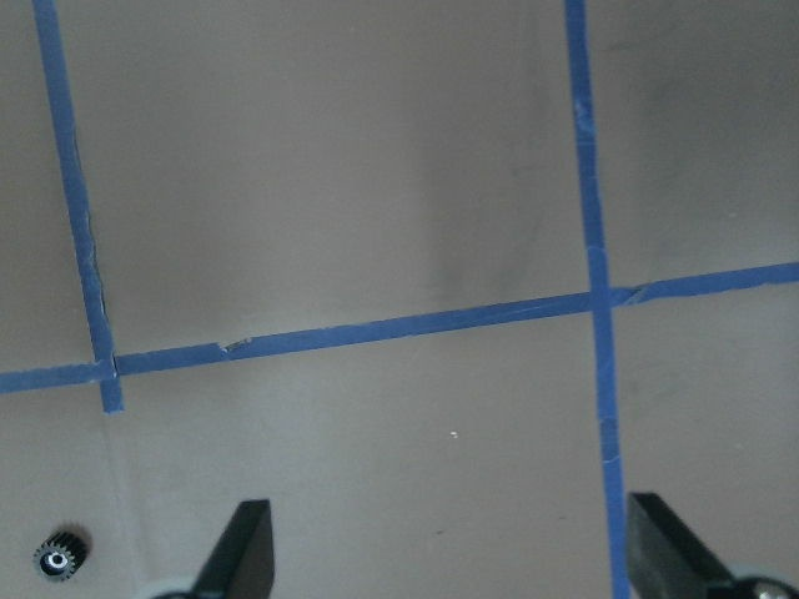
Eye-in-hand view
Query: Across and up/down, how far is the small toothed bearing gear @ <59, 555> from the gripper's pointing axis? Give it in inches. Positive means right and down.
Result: -8.2, 4.2
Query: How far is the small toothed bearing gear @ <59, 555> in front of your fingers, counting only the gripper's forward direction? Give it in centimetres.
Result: 15.7
